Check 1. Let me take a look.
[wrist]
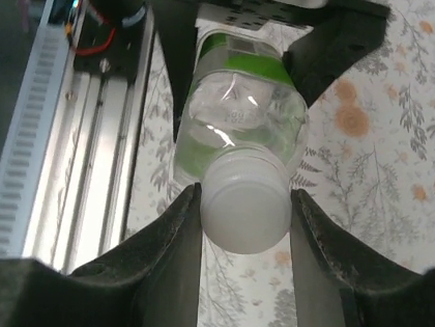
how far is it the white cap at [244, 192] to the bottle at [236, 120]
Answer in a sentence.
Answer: I'd say 40 millimeters.
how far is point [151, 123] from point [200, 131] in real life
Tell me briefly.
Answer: About 310 millimeters.
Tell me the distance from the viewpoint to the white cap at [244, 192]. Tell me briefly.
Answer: Close to 135 millimeters.
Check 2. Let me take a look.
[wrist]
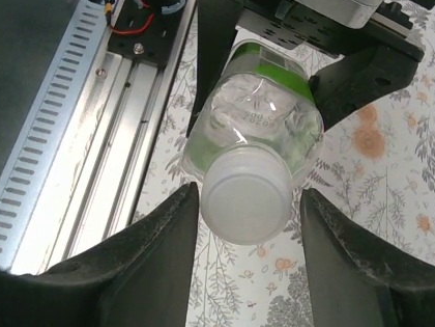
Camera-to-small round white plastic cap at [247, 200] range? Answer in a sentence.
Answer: It's about 141 millimeters away.
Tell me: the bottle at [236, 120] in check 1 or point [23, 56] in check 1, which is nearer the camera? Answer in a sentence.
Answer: That's the bottle at [236, 120] in check 1.
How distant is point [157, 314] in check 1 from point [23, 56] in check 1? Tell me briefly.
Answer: About 477 millimeters apart.
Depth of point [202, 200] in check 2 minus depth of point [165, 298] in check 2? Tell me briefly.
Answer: 51 millimeters behind.
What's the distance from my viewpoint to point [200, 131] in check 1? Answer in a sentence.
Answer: The camera is 167 millimeters from point [200, 131] in check 1.
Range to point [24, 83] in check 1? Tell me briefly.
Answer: Roughly 466 millimeters.
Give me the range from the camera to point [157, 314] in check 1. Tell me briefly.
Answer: Approximately 75 millimeters.
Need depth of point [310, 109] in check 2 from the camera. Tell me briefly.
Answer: About 182 millimeters from the camera.
